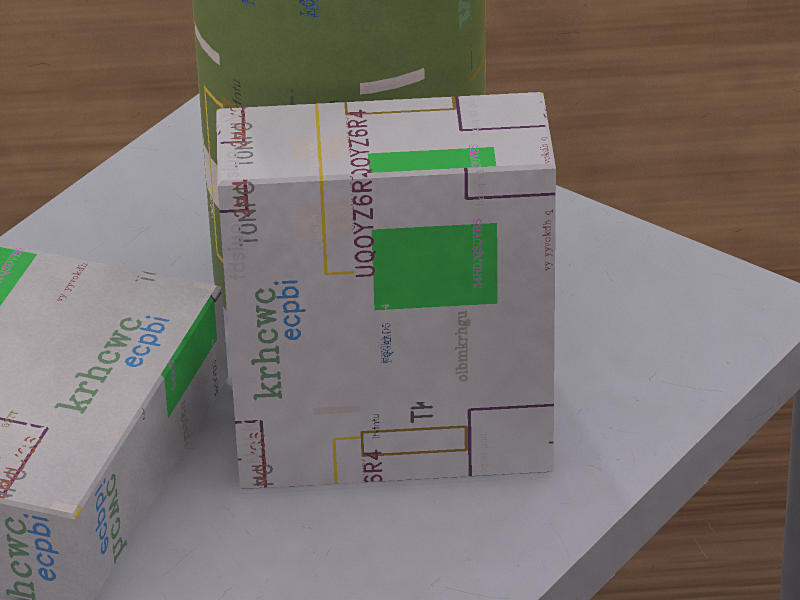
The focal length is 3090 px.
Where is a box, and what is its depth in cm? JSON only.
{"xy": [389, 288], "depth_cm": 65.7}
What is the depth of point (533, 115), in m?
0.655
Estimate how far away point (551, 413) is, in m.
0.681
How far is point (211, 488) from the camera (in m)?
0.691
